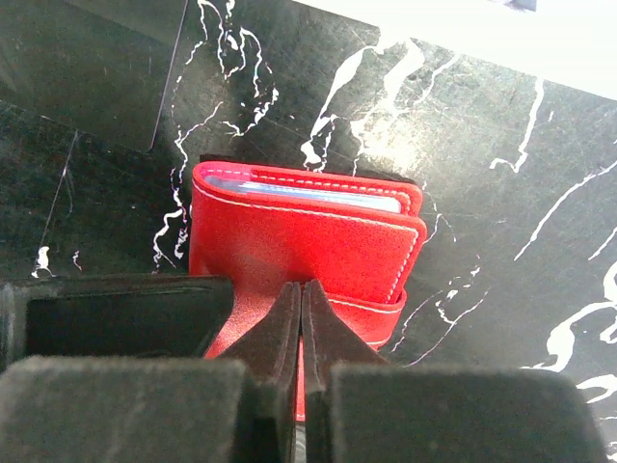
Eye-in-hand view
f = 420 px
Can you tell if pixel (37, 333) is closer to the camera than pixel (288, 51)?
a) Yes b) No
a
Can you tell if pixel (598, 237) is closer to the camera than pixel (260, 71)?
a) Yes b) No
b
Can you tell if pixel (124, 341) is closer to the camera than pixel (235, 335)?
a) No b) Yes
b
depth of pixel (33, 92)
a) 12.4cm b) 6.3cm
a
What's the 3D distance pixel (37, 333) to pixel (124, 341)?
2.5cm
